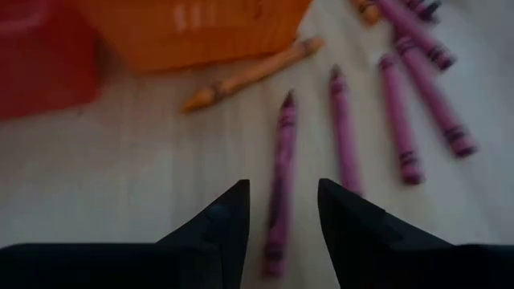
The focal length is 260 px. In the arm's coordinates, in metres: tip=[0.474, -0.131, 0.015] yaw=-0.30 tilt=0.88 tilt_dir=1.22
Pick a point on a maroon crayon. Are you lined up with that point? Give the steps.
Maroon crayon: pixel (455, 133)
Going straight down, the gripper lands at: (281, 198)
Error right in the picture: about 0.094 m
Error up in the picture: about 0.035 m
Picture right, in the arm's axes = (cos(yaw), sin(yaw)) = (cos(-0.30), sin(-0.30)) = (0.955, -0.296)
Picture up, in the arm's axes = (-sin(yaw), cos(yaw)) = (0.296, 0.955)
Move = error right * picture right + error up * picture up = 0.094 * (0.955, -0.296) + 0.035 * (0.296, 0.955) = (0.100, 0.006) m
New position = tip + move = (0.474, -0.131) + (0.100, 0.006) = (0.574, -0.125) m
Length of the move = sqrt(0.100^2 + 0.006^2) = 0.100 m
Lined up (within 0.02 m)? 0.100 >= 0.02, so no
